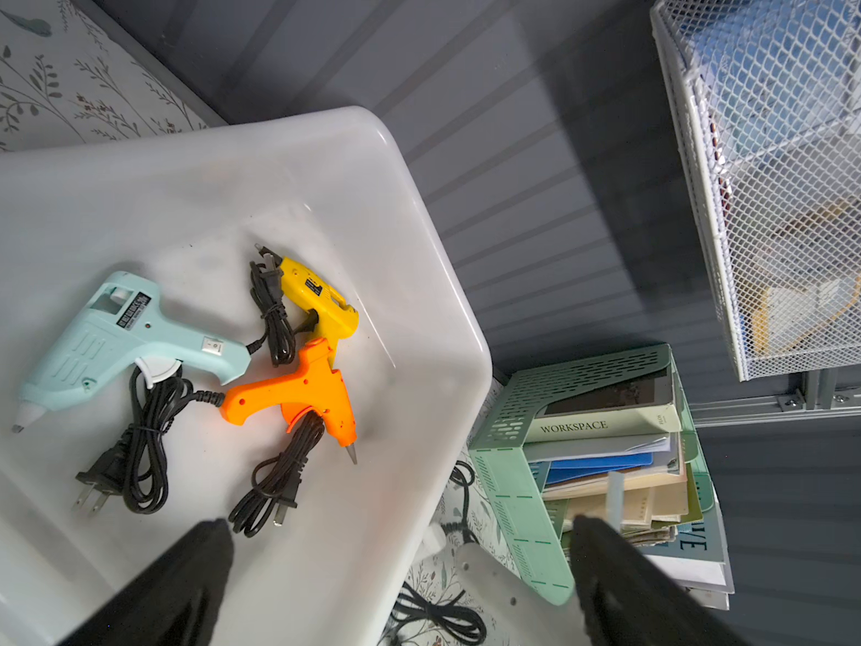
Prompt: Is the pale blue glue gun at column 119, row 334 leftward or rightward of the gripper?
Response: With the gripper as reference, the pale blue glue gun at column 119, row 334 sits to the left.

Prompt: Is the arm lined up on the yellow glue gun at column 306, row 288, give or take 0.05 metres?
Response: No.

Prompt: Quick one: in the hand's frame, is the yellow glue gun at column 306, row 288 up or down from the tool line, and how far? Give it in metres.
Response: The up/down move of the end effector in its own frame that lines it up with the yellow glue gun at column 306, row 288 is 0.048 metres down.

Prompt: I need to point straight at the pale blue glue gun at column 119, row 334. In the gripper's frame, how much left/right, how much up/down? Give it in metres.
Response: To line the gripper up with the pale blue glue gun at column 119, row 334 in its own frame, it should move 0.188 metres left and 0.029 metres down.

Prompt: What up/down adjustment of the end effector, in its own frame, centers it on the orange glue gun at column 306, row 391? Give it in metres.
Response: For the arm to point straight at the orange glue gun at column 306, row 391, its up/down shift in the gripper's frame is 0.111 metres down.

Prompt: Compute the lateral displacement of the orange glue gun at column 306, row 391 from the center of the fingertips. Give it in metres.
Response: The left/right gap between the gripper fingers and the orange glue gun at column 306, row 391 measures 0.081 metres left.

